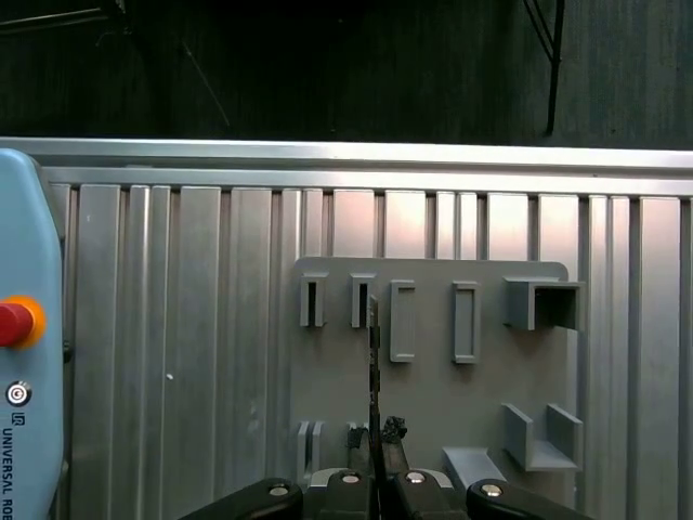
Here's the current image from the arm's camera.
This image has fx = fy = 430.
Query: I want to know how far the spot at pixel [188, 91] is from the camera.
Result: 1168 millimeters
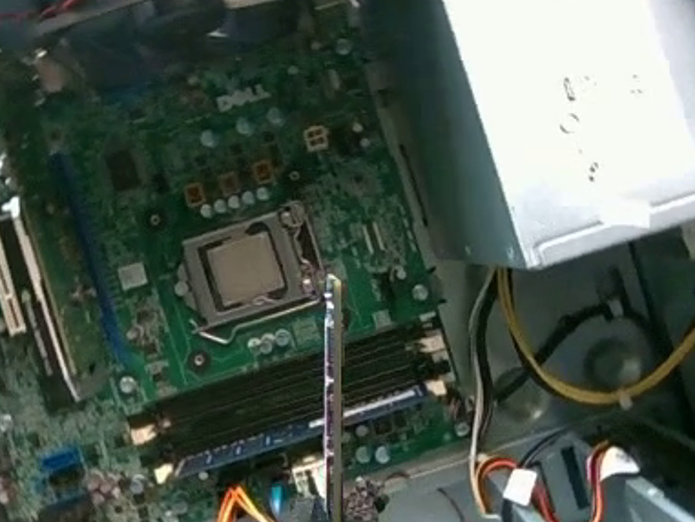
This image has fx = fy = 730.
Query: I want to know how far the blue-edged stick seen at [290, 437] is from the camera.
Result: 346 millimeters
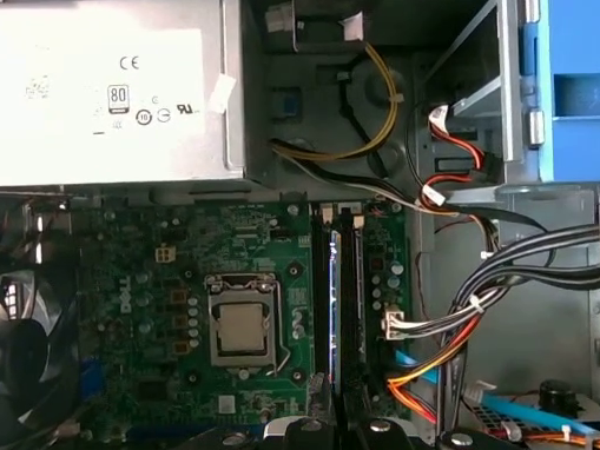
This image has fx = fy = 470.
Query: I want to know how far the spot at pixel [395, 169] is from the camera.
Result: 340 millimeters
